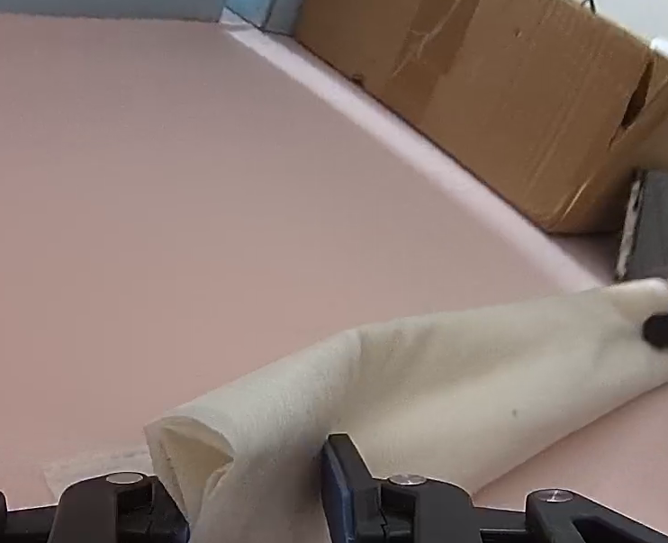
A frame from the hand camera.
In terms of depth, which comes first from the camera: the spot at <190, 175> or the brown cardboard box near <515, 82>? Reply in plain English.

The spot at <190, 175>, it seems.

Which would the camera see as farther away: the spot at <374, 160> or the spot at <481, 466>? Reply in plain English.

The farther one is the spot at <374, 160>.

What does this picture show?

A cream-coloured cloth lies bunched up on a pink surface by black gripper fingers, with a cardboard box in the background.

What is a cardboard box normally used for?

Storing or shipping things

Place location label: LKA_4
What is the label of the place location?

The place location label is LKA_4.

